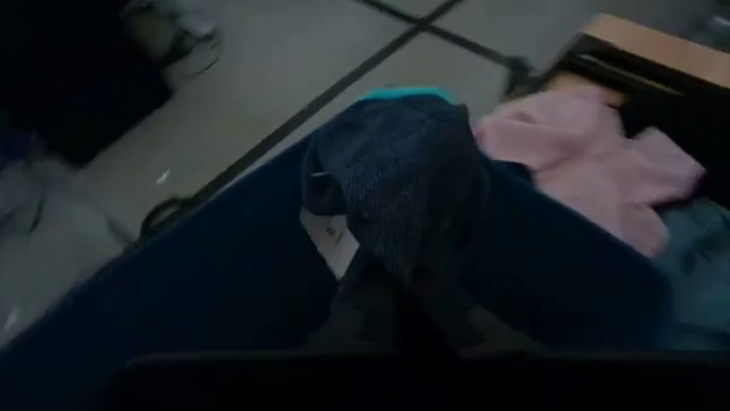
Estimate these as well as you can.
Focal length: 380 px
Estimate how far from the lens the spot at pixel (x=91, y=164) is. 169 centimetres.
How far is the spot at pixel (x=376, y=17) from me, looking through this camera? 212 centimetres.
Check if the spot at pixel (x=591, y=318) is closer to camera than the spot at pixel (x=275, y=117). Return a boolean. True
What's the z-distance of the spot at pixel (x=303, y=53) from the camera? 200 centimetres.
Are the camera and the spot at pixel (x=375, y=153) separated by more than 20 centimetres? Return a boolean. False
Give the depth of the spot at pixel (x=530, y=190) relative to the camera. 25 centimetres.
